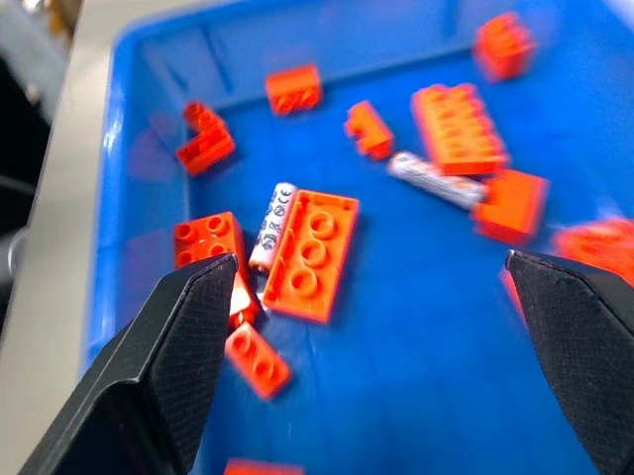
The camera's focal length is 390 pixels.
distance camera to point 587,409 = 7.2cm.
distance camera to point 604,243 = 15.9cm.
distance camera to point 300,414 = 16.3cm.
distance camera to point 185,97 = 24.1cm.
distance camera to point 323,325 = 18.0cm.
